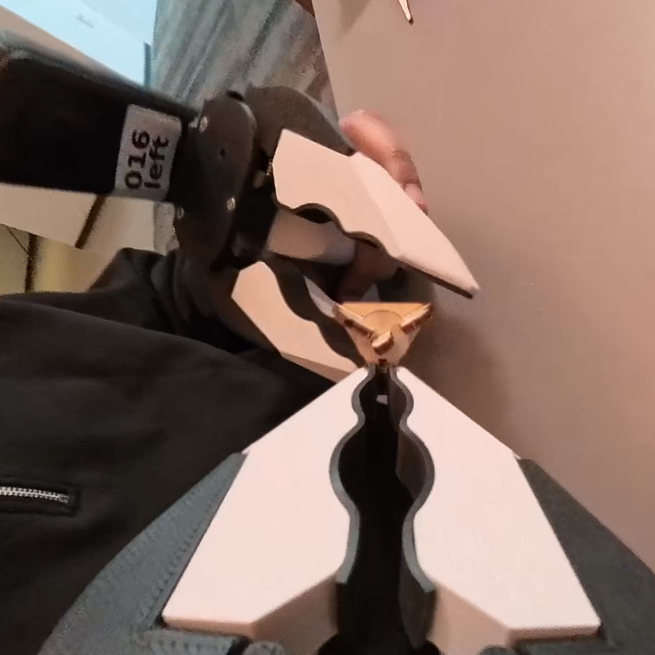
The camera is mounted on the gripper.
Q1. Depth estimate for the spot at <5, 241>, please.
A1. Roughly 5135 millimetres.

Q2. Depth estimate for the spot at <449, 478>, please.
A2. Roughly 83 millimetres.

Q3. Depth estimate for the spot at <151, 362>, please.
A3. Roughly 350 millimetres.

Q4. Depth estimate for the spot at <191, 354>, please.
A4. Roughly 359 millimetres.

